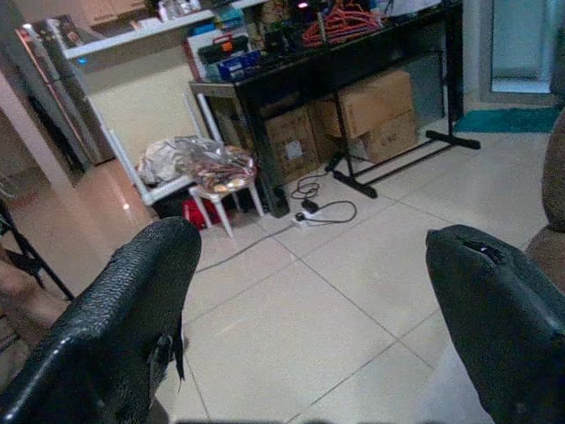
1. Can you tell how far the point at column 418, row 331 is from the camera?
41.8 inches
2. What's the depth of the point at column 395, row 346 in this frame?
41.0 inches
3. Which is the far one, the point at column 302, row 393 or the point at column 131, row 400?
the point at column 302, row 393
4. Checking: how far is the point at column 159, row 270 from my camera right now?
2.9 inches
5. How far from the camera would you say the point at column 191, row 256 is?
3.4 inches
